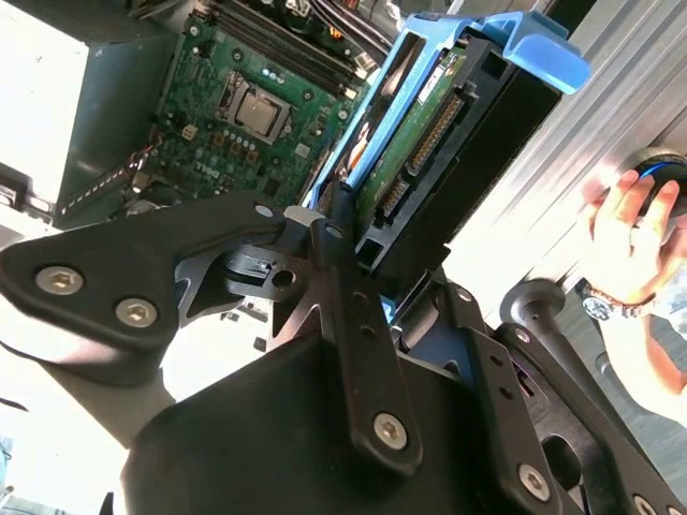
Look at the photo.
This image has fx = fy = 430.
Work out how far the point at (528,460) is from the camera's viewpoint. Give it in cm. Answer in JSON. -> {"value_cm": 7.3}
Would the point at (662,120) be farther from the viewpoint than the point at (53,262)? Answer in JSON. -> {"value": true}
In terms of distance from the camera, does the point at (557,262) exceed the point at (152,145)? Answer in JSON. -> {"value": true}
Could you estimate how far the point at (529,217) is from the camera? Give it in cm. Answer in JSON. -> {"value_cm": 48.4}
Give the 3D distance separating the point at (529,217) and the point at (528,460). Give it in cm. Answer in JSON. -> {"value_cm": 45.6}
